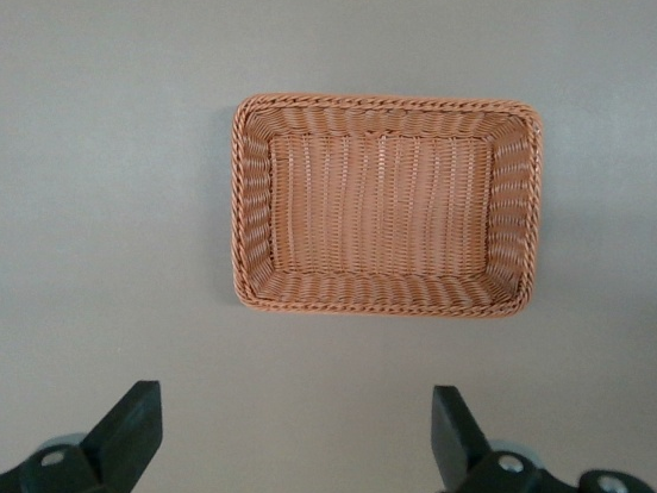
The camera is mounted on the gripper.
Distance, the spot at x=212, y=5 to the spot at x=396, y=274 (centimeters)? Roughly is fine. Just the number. 40
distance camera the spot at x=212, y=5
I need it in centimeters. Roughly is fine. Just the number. 54
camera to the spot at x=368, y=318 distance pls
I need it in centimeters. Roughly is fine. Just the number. 60
